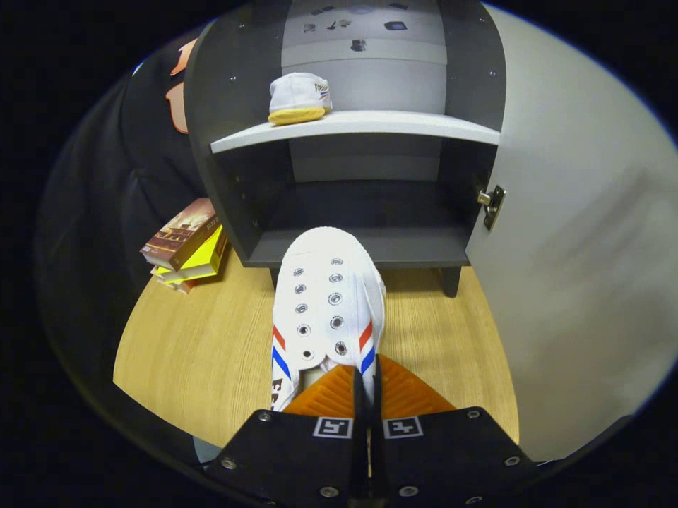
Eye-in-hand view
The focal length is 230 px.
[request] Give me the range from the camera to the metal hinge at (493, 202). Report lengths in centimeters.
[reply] 21.4cm.
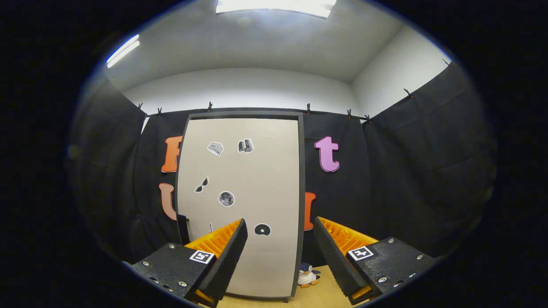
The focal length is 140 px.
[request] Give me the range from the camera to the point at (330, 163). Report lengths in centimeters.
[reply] 90.7cm.
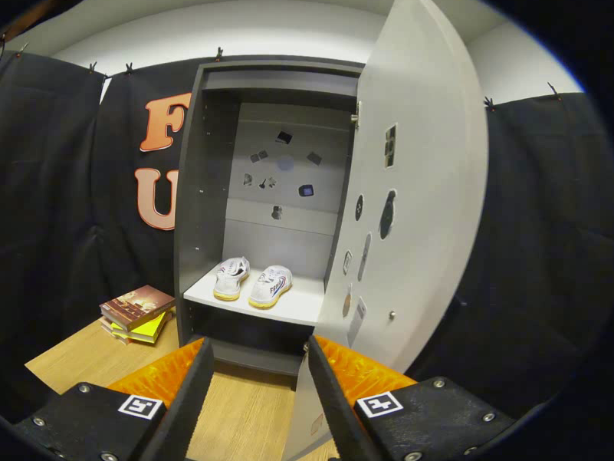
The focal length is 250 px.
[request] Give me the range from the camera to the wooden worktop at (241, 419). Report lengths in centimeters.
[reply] 44.8cm.
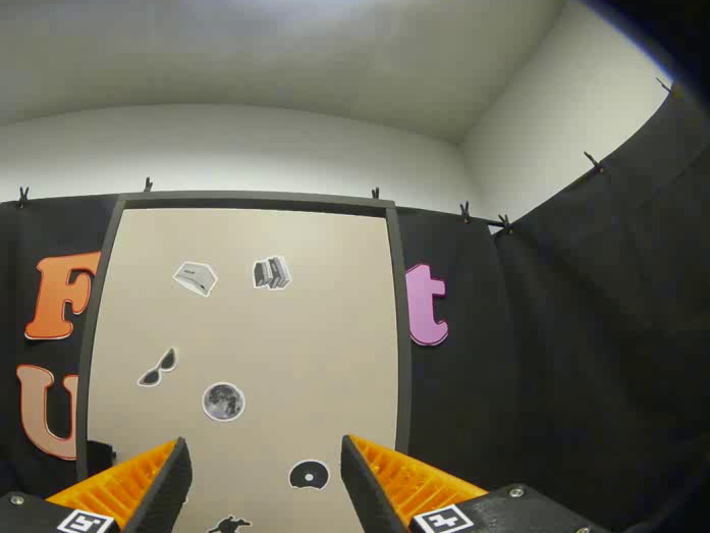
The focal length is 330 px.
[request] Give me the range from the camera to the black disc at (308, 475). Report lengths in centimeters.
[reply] 27.4cm.
